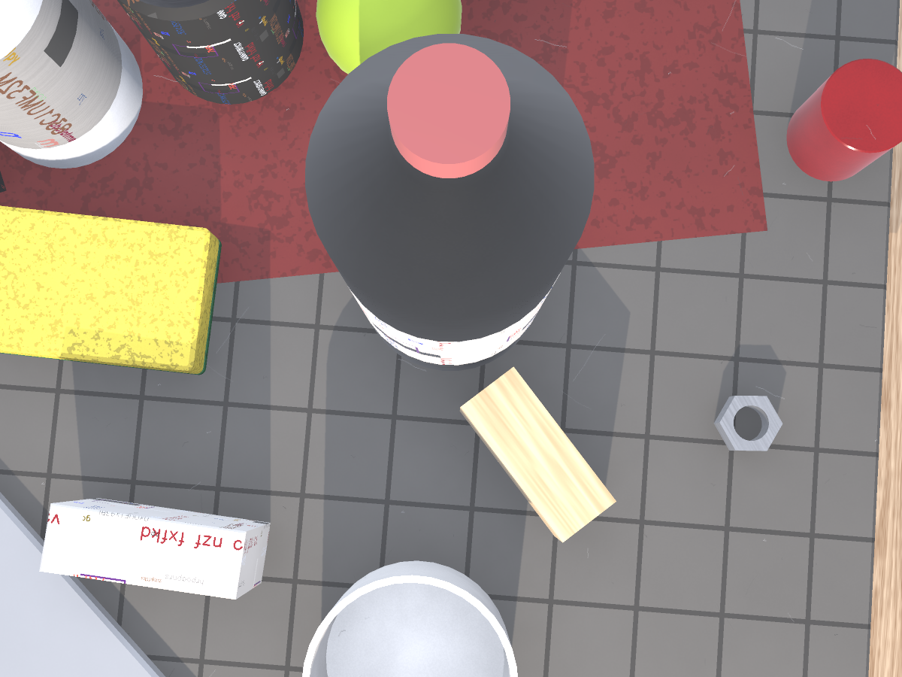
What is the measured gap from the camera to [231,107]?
2.061 ft

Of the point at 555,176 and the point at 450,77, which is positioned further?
the point at 555,176

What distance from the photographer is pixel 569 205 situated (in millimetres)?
374

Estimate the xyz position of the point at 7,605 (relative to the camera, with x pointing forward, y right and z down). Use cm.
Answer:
(59.5, -20.6, 12.4)

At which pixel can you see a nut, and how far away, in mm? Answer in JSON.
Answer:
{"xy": [766, 417], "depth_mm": 603}

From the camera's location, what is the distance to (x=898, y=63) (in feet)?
4.468

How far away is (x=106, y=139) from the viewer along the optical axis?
0.609m

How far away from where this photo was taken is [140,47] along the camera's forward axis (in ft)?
2.070

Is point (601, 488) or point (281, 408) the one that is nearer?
point (601, 488)

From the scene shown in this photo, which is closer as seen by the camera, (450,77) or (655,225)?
(450,77)

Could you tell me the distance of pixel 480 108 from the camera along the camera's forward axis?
310mm

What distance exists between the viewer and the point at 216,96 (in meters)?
0.610

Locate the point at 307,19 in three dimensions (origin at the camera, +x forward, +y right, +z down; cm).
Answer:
(63.2, -7.1, -15.7)

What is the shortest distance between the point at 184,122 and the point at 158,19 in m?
0.125

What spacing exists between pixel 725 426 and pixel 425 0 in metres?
0.239

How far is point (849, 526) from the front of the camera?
60.9 cm

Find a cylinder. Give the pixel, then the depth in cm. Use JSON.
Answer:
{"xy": [848, 120], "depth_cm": 56.6}

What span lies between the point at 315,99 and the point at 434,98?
0.329m
